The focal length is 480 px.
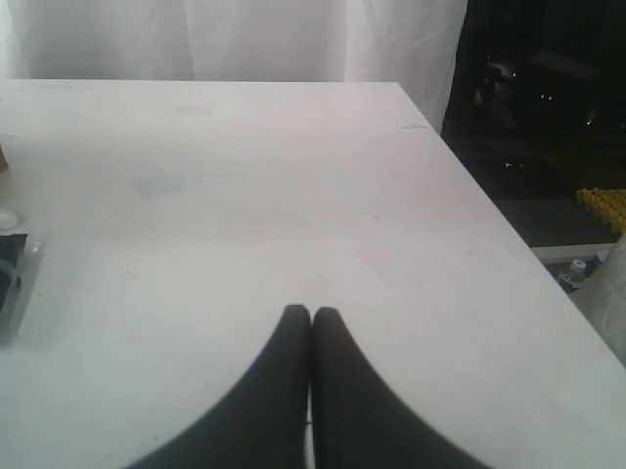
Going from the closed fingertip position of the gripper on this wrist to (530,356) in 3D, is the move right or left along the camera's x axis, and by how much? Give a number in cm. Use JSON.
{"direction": "right", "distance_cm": 14.6}

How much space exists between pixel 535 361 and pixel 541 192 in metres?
1.84

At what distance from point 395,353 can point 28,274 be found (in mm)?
279

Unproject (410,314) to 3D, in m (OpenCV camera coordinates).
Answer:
(0.072, 0.074, 0.350)

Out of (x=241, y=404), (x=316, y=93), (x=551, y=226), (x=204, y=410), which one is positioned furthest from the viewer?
(x=551, y=226)

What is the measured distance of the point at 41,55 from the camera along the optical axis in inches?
27.77

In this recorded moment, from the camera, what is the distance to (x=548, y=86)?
6.834 ft

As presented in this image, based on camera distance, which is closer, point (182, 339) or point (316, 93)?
point (182, 339)

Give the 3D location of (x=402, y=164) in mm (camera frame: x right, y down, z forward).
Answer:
(101, -53, 534)

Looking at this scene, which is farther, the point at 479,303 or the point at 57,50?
the point at 57,50

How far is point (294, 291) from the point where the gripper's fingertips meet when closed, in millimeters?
247

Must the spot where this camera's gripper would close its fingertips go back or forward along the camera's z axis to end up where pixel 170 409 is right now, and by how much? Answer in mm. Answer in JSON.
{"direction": "forward", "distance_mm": 163}

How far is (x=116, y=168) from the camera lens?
50.3 cm

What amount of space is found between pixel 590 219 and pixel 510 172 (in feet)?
1.27

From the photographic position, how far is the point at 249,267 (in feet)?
1.26

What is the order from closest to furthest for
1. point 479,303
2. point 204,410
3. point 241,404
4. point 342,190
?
1. point 241,404
2. point 204,410
3. point 479,303
4. point 342,190

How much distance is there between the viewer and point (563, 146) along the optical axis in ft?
7.43

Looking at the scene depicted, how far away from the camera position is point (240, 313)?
346 mm

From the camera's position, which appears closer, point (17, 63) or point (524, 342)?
point (524, 342)

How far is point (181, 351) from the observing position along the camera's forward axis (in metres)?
0.32

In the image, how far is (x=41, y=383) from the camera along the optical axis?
0.29 metres

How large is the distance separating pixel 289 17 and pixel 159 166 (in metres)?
0.33

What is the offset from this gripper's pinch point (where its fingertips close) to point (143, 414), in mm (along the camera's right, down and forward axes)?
(-96, 85, 160)

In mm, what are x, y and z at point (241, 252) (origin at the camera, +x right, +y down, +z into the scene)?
(-58, 33, 400)

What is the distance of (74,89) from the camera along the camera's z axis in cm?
68.1

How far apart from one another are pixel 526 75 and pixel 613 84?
15.72 inches

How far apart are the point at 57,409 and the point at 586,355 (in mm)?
333
